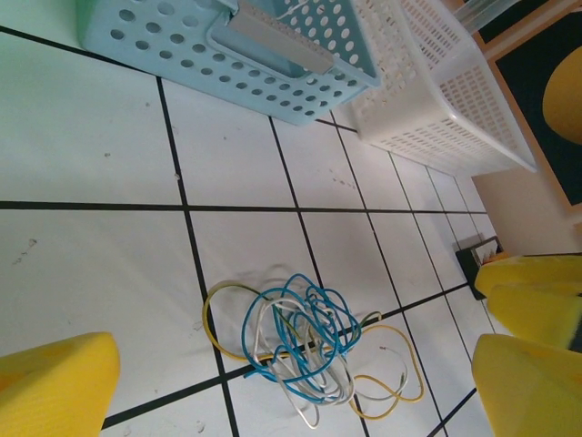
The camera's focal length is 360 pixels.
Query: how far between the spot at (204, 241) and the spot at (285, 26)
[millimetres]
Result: 138
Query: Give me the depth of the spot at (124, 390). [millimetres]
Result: 160
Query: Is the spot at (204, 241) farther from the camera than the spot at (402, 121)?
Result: No
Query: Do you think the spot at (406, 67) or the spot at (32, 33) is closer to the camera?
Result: spot at (32, 33)
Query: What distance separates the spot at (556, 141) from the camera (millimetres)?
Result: 627
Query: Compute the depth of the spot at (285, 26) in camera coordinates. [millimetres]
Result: 214
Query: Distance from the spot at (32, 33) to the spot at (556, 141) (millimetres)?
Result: 750
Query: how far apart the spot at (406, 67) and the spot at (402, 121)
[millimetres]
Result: 50
